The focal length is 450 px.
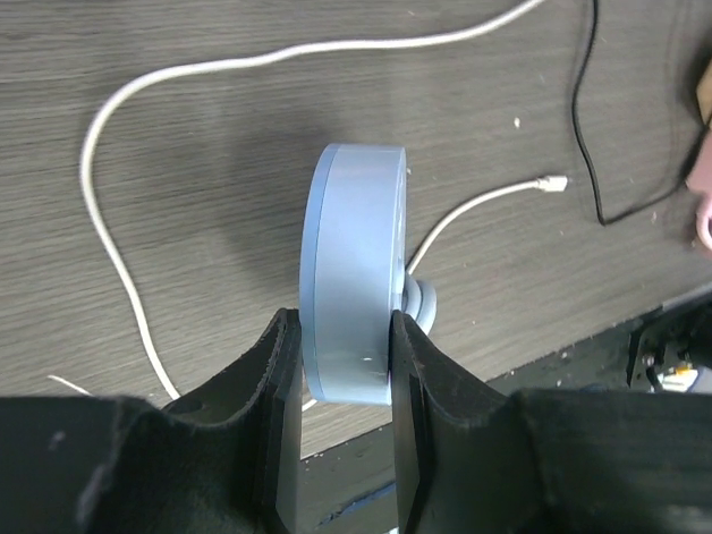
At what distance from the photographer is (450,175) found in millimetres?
262

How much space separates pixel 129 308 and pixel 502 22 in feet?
0.80

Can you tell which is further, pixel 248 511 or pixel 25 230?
pixel 25 230

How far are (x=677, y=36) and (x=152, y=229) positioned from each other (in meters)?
0.36

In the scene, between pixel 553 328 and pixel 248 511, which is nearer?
pixel 248 511

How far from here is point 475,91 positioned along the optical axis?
0.25m

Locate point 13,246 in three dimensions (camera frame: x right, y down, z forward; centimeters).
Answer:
(-13.9, -0.8, 17.8)

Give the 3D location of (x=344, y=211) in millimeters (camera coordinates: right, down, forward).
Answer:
(-3, -16, 127)

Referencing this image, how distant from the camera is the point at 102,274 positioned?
0.645ft

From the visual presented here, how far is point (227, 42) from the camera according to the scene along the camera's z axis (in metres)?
0.19

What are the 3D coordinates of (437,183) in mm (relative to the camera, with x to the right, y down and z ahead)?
(47, -49, 260)

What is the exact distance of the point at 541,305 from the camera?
0.34 meters

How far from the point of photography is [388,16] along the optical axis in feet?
0.70

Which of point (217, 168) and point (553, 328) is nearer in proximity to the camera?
point (217, 168)

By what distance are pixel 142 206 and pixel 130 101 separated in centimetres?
4.4

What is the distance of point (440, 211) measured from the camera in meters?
0.27

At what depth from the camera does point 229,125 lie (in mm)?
199

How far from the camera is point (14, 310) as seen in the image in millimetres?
186

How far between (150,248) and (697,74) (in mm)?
400

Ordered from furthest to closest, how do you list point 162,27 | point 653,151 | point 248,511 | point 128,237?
1. point 653,151
2. point 128,237
3. point 162,27
4. point 248,511

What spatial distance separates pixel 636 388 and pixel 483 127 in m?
0.34

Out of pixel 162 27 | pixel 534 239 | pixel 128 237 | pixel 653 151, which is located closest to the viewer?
pixel 162 27
